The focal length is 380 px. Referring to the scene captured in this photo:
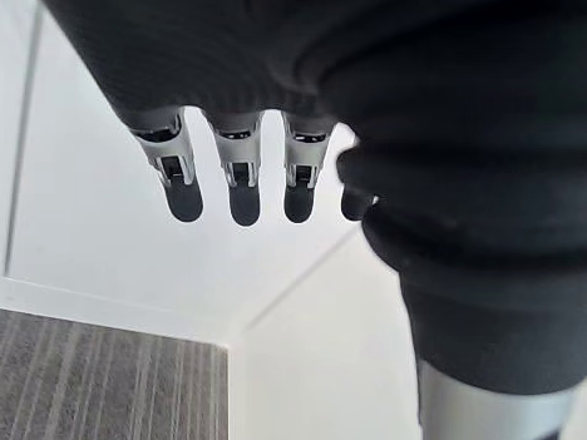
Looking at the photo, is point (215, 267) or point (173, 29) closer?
point (173, 29)

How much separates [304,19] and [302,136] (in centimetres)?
8.9

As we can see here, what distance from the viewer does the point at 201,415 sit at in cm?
70.1

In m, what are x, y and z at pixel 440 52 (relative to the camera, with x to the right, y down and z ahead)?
(0.019, -0.022, 0.050)

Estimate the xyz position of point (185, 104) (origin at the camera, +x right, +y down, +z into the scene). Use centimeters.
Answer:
(-2.6, -2.8, 9.4)

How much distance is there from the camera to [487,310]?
5.8cm

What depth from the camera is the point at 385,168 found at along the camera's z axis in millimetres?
65

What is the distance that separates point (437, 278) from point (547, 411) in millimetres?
28

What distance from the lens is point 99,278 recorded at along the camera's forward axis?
605 mm

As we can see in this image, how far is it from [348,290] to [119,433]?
1.502 ft

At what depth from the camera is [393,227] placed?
0.07m

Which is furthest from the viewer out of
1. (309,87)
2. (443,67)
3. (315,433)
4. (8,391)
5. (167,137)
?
(8,391)

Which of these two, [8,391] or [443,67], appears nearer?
[443,67]

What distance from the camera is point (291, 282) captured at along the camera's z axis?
62.9cm

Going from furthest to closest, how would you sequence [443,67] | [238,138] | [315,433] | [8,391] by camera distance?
1. [8,391]
2. [315,433]
3. [238,138]
4. [443,67]

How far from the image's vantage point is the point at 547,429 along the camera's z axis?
60 millimetres

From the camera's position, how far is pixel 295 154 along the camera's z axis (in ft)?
0.54

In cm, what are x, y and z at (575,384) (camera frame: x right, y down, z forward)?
(4.7, 2.7, 6.0)

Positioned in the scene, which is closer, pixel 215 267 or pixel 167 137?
pixel 167 137

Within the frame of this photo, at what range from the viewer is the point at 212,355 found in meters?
0.79

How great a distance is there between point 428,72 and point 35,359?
77.4 centimetres

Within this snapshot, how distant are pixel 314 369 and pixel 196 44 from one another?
51.8 cm

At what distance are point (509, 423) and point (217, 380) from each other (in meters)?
0.78
